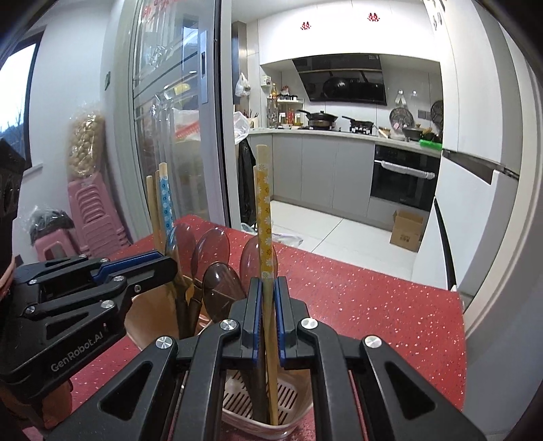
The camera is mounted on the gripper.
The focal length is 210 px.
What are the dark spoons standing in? A holder on the red table
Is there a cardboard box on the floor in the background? Yes, there is a cardboard box on the floor.
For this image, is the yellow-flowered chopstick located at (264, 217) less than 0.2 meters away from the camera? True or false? True
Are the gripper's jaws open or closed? Closed or nearly closed
